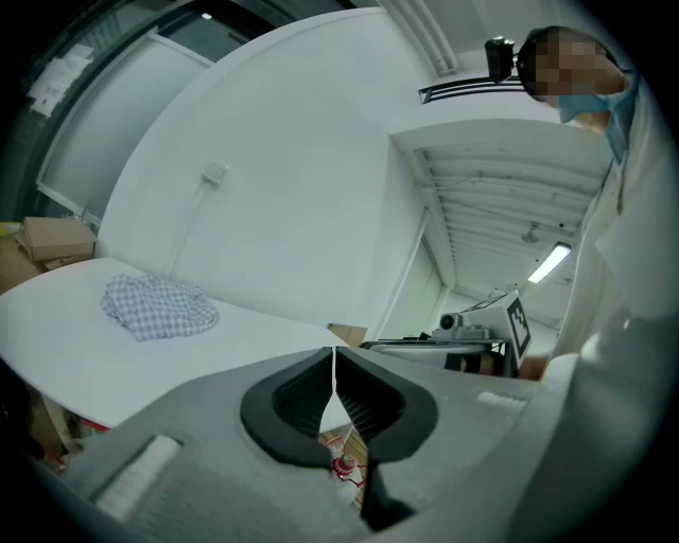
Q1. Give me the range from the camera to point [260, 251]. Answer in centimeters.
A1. 77.0 centimeters.

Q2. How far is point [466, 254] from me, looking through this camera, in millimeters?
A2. 2790 millimeters.

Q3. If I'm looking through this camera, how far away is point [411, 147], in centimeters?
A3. 117.4 centimeters.

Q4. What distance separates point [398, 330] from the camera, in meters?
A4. 2.960 meters.

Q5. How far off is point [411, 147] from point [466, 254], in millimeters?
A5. 2707 millimeters.

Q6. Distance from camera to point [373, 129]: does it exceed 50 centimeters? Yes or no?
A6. Yes.

